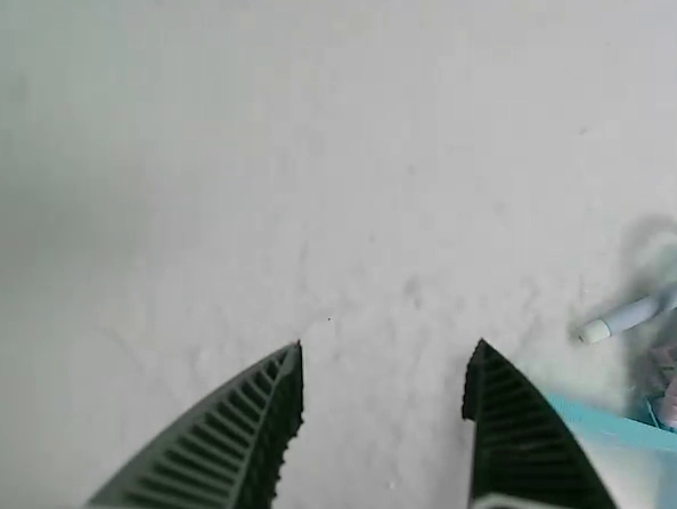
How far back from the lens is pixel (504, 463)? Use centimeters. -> It's about 9.1 centimeters away.
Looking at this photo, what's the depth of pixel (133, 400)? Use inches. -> The camera is 11.1 inches from pixel (133, 400).
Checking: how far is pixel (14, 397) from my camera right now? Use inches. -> Close to 11.0 inches.
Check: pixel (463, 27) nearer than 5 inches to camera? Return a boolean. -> False
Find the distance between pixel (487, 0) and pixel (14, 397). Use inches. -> Roughly 14.4 inches.
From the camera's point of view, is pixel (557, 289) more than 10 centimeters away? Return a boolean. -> True
